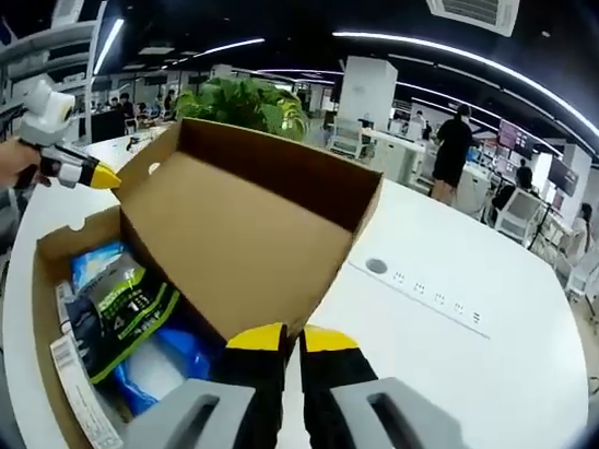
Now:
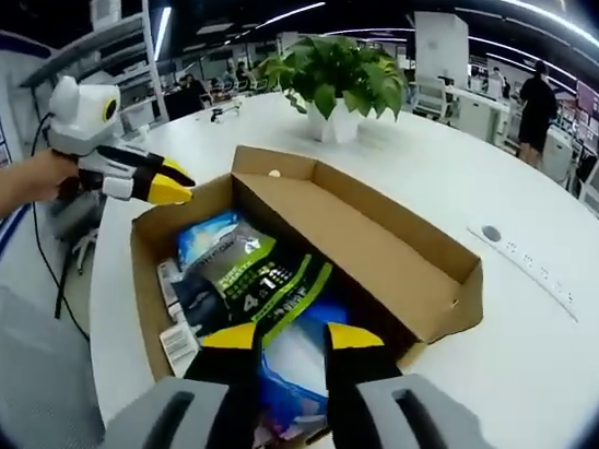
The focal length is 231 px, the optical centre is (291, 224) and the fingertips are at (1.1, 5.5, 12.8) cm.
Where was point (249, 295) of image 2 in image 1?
[119, 316]
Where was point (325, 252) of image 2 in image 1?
[173, 281]
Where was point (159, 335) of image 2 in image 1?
[49, 345]
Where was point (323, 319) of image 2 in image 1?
[173, 339]
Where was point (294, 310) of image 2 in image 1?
[148, 330]
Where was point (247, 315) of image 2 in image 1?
[115, 333]
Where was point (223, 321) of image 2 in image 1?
[98, 337]
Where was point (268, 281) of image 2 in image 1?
[134, 305]
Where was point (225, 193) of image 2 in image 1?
[114, 225]
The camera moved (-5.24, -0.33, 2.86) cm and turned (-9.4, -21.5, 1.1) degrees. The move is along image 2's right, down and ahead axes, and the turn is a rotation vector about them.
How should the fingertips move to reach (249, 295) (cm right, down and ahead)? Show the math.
In image 1: (119, 316)
Lens distortion: too large to triangulate
Estimated depth: about 18.9 cm
Right of the camera: about -3.6 cm
Down from the camera: about 6.1 cm
From the fingertips = (right, down, depth) - fingertips = (-3.6, 6.1, 18.9) - (1.1, 5.5, 12.8) = (-4.7, 0.6, 6.1) cm
If I closed now, would that point be between the fingertips? no
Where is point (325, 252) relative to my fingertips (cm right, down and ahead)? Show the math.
In image 1: (173, 281)
Lens distortion: too large to triangulate
Estimated depth: about 17.7 cm
Right of the camera = (x - centre x) * depth / focal length = (325 - 291) * 17.7 / 231 = 2.6 cm
Down from the camera = (y - centre y) * depth / focal length = (252 - 224) * 17.7 / 231 = 2.1 cm
From the fingertips = (right, down, depth) - fingertips = (2.6, 2.1, 17.7) - (1.1, 5.5, 12.8) = (1.5, -3.4, 4.9) cm
If I closed now, would that point be between the fingertips? no
